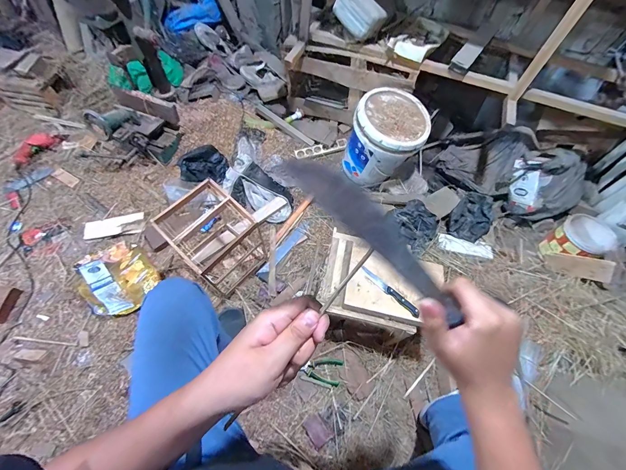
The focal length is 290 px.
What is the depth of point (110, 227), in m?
1.12
